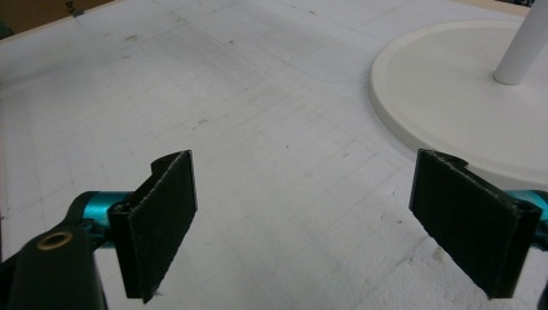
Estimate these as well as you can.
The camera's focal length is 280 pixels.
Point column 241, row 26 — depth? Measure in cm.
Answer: I'd say 37.2 cm.
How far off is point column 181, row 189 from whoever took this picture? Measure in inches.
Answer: Around 3.5 in.
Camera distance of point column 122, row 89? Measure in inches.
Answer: Maybe 11.9 in.
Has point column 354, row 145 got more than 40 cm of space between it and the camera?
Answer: no
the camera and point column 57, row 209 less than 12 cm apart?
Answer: no
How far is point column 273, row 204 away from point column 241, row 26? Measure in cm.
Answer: They're about 28.0 cm apart.
